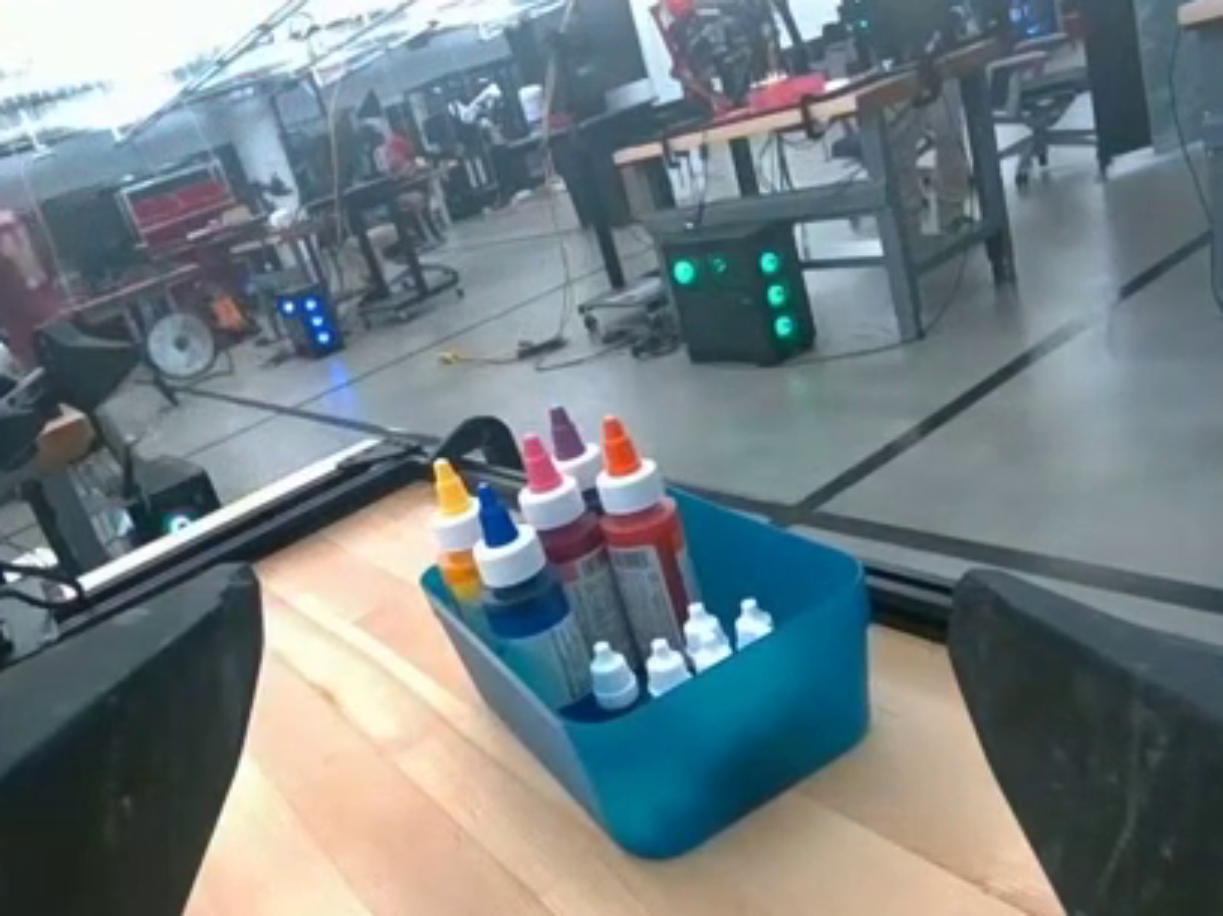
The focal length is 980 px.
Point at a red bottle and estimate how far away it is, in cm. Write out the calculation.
Location: (652, 567)
Edge pixels: (607, 539), (680, 520)
Apparent size = √((680 − 607)² + (539 − 520)²) = 75 px
True size ≈ 3.0 cm
Depth = focal length × true size ÷ apparent size = 980 × 3.0 ÷ 75 = 39.2 cm
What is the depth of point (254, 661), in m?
0.108
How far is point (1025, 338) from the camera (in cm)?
278.3
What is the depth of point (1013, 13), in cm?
324.7
